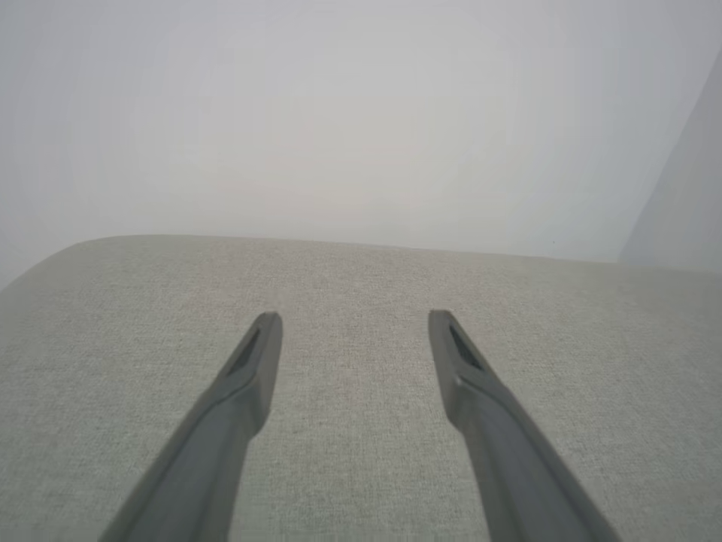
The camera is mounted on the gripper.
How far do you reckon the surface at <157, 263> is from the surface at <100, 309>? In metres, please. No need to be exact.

0.09 m

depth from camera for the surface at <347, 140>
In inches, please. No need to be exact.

24 in

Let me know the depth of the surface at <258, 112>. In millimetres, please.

580 mm

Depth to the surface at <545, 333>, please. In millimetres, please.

333 mm

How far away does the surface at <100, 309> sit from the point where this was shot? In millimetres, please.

330 mm

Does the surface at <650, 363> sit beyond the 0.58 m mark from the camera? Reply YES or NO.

NO

